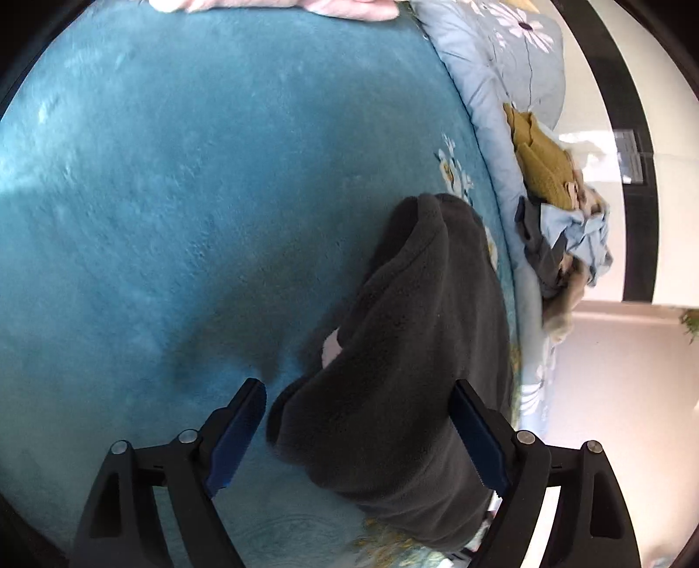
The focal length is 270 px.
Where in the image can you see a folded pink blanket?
(271, 4)

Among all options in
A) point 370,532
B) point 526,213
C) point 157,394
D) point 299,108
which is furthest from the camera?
point 526,213

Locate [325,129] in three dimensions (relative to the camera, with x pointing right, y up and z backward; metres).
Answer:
(-0.018, 0.118, -0.153)

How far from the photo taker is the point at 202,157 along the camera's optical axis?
0.335ft

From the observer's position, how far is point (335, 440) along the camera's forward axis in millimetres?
98

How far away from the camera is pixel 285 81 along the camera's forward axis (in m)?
0.126

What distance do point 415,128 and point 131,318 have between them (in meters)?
0.284

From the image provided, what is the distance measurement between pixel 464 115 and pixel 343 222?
1.140 feet

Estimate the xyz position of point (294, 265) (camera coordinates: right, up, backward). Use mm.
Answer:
(-32, 21, -146)

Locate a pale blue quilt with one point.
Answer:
(493,65)

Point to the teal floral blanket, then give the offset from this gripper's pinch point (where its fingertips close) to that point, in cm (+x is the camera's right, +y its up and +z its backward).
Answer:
(174, 196), offset (-8.1, 8.4, 3.5)

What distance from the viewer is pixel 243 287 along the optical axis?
12.6 centimetres

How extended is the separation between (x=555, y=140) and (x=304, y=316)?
0.697 m

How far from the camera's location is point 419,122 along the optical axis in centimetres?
23.4

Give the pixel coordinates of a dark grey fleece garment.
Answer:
(415, 331)

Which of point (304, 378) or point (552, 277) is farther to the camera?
point (552, 277)

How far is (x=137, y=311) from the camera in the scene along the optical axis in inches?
3.51

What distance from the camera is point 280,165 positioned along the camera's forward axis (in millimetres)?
134

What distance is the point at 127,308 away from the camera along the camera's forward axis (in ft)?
0.280

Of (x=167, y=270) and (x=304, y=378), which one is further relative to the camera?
(x=304, y=378)

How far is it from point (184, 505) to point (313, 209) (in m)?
0.155
